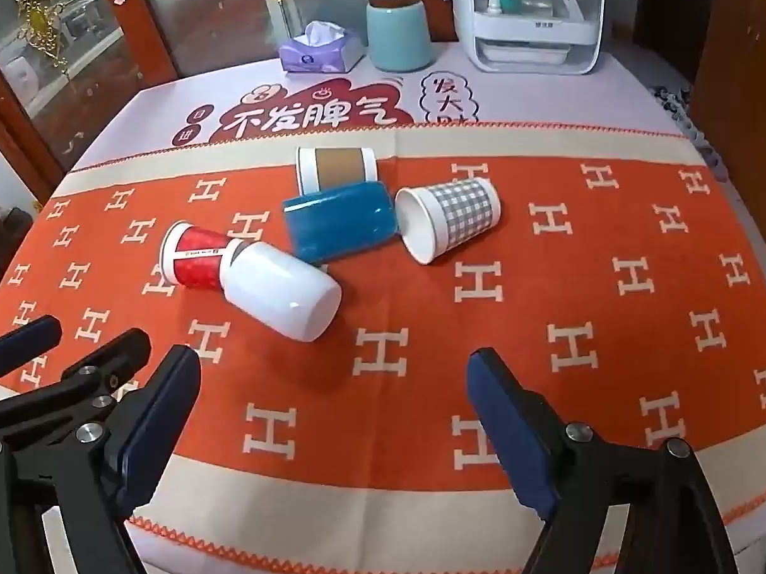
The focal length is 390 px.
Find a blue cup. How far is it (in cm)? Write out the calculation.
Location: (339, 222)
Endpoints: (289, 235), (392, 206)
Size in the image = sqrt((392 - 289)^2 + (235 - 206)^2) = 107 px
Physical size: about 10.4 cm
Depth = focal length * physical size / size in the image = 390 * 10.4 / 107 = 37.9 cm
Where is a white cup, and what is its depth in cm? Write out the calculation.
Location: (276, 287)
Endpoints: (232, 262), (332, 320)
Size in the image = sqrt((332 - 232)^2 + (320 - 262)^2) = 116 px
Physical size: about 10.4 cm
Depth = focal length * physical size / size in the image = 390 * 10.4 / 116 = 35.0 cm
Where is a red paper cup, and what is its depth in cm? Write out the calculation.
Location: (195, 256)
Endpoints: (190, 287), (208, 230)
Size in the image = sqrt((208 - 190)^2 + (287 - 230)^2) = 60 px
Physical size: about 6.1 cm
Depth = focal length * physical size / size in the image = 390 * 6.1 / 60 = 39.6 cm
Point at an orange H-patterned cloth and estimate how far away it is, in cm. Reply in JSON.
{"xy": [339, 458], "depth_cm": 27.9}
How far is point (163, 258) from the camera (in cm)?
36.9
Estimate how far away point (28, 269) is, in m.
0.513
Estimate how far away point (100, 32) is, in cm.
156.0
